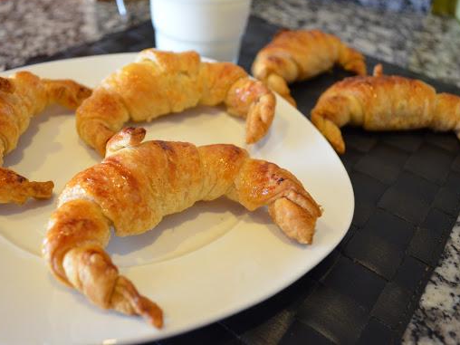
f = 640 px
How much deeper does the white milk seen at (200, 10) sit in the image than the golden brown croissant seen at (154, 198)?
13.1 cm

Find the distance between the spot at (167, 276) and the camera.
29.5 cm

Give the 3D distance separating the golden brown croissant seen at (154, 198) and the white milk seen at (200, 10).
18.1 cm

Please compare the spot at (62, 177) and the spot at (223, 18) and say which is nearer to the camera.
the spot at (62, 177)

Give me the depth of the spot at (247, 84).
40.2 cm

